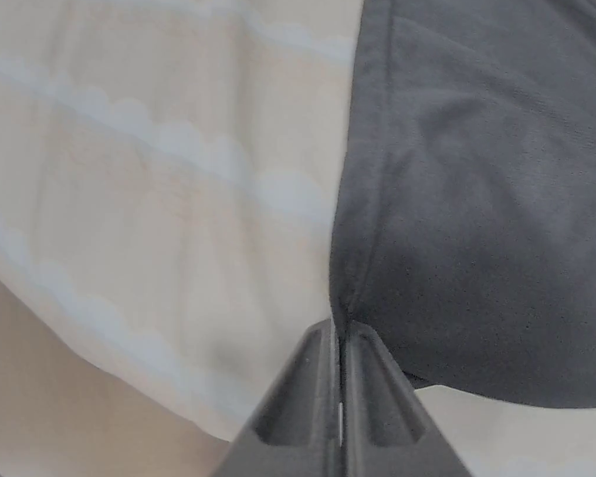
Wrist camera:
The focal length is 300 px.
Between point (x=211, y=18) and point (x=240, y=340), which is nearer the lens? point (x=240, y=340)
Point (x=240, y=340) and point (x=87, y=220): distance? Round it. 8 cm
What's the depth to point (x=87, y=220)? Round it. 11 cm
depth from camera for point (x=175, y=49)
Round it. 12 cm
how far away is point (x=211, y=18) from point (x=178, y=85)
Round it. 4 cm
